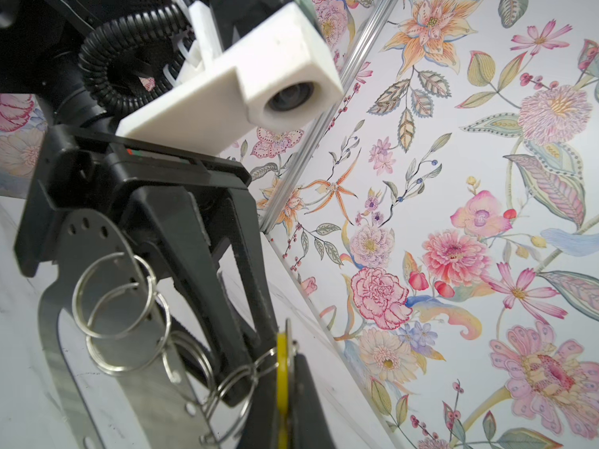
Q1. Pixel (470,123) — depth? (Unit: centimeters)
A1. Roughly 58.0 centimeters from the viewpoint.

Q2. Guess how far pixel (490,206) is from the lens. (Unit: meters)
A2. Around 0.544 meters.

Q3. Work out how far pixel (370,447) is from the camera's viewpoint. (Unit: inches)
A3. Somewhere near 20.7 inches.

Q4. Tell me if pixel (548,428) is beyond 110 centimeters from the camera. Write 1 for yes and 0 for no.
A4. 0

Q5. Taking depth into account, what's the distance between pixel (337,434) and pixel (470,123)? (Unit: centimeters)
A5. Looks like 63.8 centimeters.

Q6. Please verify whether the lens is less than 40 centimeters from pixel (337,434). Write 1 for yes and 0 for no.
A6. 0

